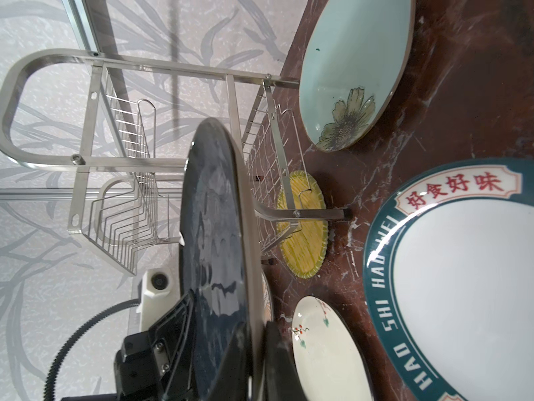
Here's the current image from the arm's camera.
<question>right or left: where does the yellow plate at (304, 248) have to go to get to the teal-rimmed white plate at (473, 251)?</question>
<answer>right</answer>
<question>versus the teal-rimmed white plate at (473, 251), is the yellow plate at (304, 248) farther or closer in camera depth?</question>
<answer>farther</answer>
